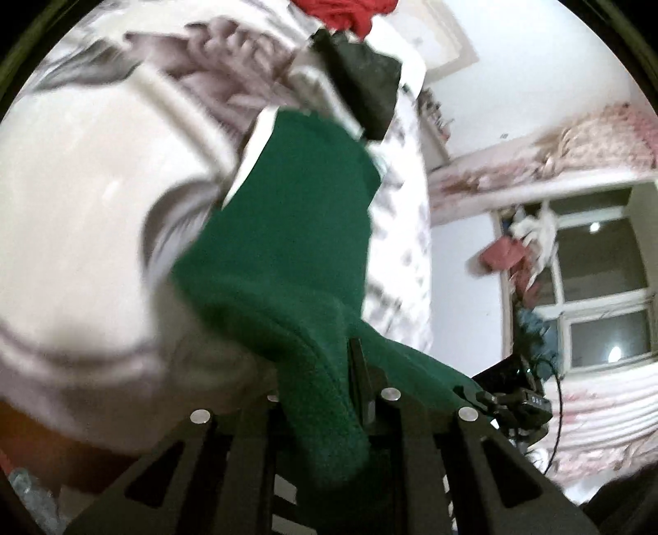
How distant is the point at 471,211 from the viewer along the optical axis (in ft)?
4.357

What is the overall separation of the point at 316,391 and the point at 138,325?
0.201 metres

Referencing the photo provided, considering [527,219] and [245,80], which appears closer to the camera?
[245,80]

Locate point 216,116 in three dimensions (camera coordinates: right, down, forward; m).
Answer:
(-0.151, -0.212, 0.269)

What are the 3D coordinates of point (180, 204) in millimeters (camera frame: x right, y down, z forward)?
(-156, -75, 230)

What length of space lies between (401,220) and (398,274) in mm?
147

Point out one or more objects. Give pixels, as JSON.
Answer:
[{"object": "green sweater", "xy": [296, 230]}, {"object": "bed", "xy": [82, 197]}]

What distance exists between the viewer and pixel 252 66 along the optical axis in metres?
0.326

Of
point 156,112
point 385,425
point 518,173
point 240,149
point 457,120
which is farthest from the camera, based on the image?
point 457,120

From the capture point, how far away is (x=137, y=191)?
193mm

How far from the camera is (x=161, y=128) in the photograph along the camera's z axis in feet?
0.687

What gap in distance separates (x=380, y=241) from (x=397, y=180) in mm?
235

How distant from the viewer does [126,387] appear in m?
0.163

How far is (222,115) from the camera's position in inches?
10.89

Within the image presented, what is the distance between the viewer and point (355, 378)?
93 millimetres

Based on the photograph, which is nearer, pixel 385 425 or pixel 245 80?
pixel 385 425

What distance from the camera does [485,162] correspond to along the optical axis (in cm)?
125.2

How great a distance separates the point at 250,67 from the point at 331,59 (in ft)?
0.474
